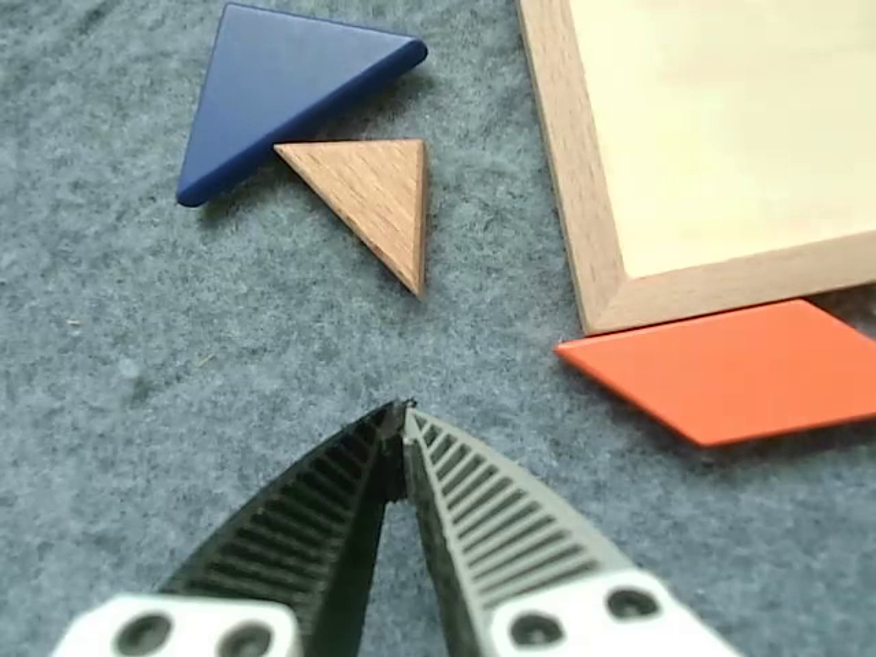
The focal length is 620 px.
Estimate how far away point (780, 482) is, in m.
0.12
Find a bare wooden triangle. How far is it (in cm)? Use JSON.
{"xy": [370, 199], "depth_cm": 13.2}
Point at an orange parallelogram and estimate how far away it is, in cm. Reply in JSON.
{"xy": [726, 377], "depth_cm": 11.9}
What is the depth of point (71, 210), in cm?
15.3
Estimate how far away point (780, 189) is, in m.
0.12
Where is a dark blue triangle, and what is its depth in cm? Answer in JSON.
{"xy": [281, 82], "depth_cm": 13.7}
